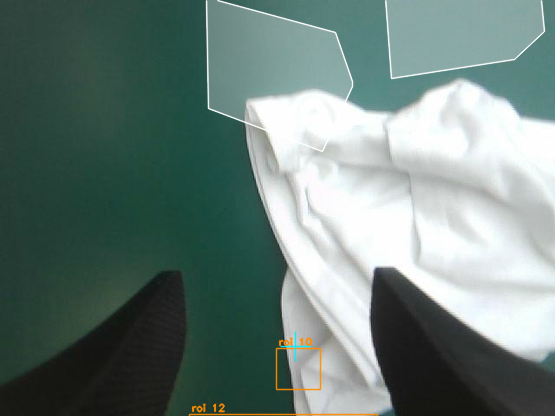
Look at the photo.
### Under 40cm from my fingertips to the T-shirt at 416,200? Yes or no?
yes

